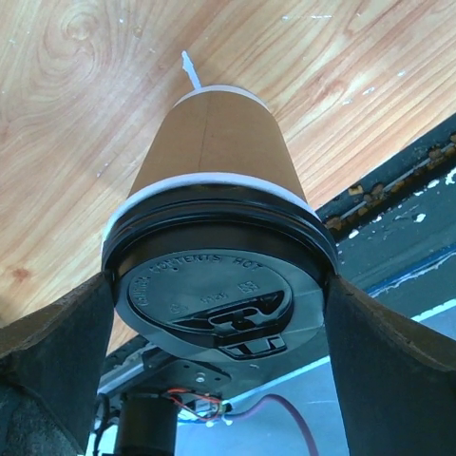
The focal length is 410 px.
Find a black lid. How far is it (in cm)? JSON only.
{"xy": [220, 254], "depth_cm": 12.5}
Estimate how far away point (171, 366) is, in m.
0.41
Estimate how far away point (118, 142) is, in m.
0.23
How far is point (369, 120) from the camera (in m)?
0.22
